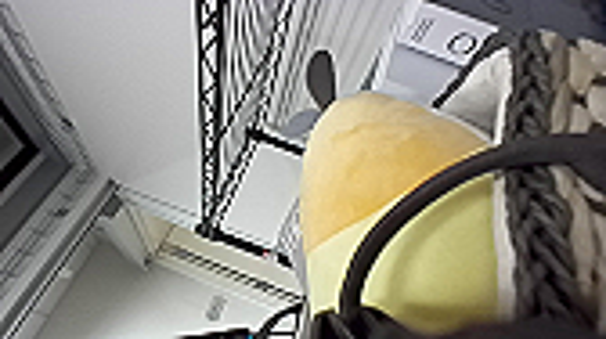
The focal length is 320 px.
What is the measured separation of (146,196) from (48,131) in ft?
1.725

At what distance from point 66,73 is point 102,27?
1.102 ft

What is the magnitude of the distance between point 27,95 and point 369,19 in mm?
1292

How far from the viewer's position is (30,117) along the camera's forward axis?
50.02 inches

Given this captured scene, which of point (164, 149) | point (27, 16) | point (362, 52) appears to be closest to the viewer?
point (362, 52)

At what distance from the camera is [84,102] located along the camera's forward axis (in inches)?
45.82

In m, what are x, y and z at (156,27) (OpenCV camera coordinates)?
(-0.344, -0.365, 0.787)

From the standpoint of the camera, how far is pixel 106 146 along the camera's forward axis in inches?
54.34

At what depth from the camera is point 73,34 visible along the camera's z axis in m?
0.900

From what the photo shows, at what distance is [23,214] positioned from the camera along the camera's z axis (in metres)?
1.456

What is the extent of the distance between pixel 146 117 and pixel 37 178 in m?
0.888

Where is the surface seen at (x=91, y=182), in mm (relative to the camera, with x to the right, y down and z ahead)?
(-1033, 50, 1603)

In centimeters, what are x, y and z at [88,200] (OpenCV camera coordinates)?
(-102.0, 13.8, 155.5)

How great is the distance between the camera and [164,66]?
88.9 cm

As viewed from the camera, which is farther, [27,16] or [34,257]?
[34,257]

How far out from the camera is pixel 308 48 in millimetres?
699

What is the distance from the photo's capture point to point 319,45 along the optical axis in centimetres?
68.1

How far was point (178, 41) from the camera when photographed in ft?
2.627

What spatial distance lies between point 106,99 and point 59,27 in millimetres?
262

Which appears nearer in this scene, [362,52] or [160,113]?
[362,52]

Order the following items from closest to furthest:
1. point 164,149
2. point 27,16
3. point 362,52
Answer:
1. point 362,52
2. point 27,16
3. point 164,149

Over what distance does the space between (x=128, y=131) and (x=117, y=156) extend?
0.272m
